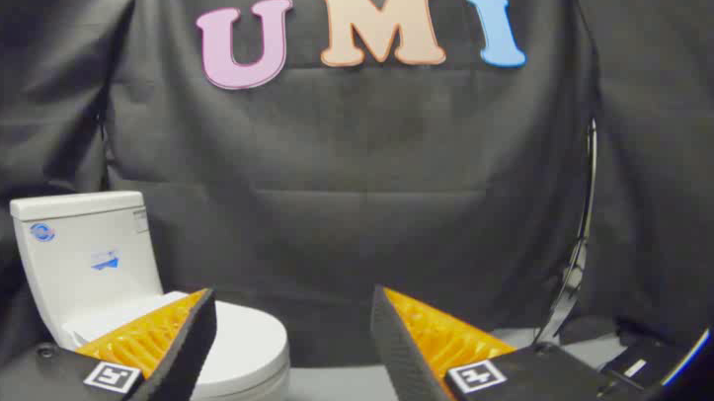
lens-to-thin stand near (578,236) distance (millimetres)	851
the tank near (84,256) distance to camera (millimetres)	507
the white toilet near (128,295) z distance from camera (millimetres)	627
the point at (48,114) depth value (millimetres)	556
